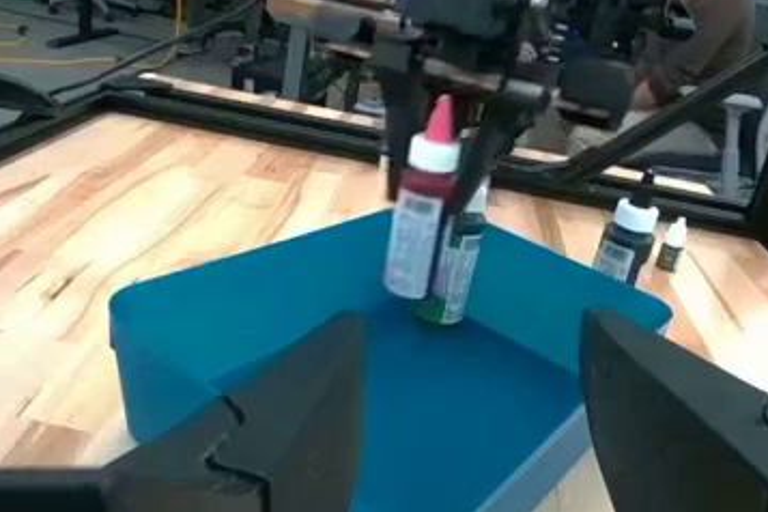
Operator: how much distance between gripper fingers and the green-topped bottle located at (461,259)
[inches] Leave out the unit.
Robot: 13.3
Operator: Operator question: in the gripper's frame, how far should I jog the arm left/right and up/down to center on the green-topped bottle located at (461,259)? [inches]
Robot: right 0.7, then down 4.7
